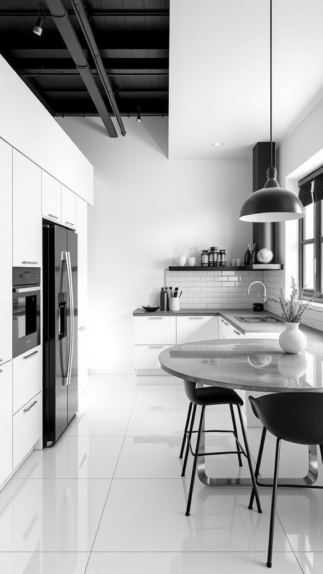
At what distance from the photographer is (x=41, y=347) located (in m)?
3.36

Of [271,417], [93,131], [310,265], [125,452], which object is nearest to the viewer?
[271,417]

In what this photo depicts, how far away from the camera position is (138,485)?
277 centimetres

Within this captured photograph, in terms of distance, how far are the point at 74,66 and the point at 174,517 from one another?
13.3ft

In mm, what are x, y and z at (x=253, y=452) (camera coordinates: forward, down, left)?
(3232, 1241, -691)

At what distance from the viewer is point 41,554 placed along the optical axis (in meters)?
2.10

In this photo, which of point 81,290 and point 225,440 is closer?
point 225,440

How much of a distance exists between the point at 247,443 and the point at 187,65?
274 cm

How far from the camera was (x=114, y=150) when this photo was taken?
5.86m

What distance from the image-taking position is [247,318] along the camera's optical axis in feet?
15.5

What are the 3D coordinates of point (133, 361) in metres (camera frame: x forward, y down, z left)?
(5.81, 1.00, 0.37)

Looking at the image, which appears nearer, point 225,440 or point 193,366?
point 193,366

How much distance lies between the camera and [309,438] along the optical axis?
2.07 meters

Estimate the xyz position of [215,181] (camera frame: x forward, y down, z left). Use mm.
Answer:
(5949, -1457, -746)

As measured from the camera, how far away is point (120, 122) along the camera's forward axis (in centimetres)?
523

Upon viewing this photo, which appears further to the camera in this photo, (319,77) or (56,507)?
(319,77)

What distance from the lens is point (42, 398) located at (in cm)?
340

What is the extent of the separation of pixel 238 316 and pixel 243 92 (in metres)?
2.33

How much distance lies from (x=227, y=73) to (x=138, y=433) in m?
3.03

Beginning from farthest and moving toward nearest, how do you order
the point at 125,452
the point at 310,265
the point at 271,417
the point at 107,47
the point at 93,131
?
the point at 93,131, the point at 310,265, the point at 107,47, the point at 125,452, the point at 271,417

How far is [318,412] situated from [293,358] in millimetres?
572

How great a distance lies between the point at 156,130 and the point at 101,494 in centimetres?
464

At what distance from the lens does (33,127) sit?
3.11 meters
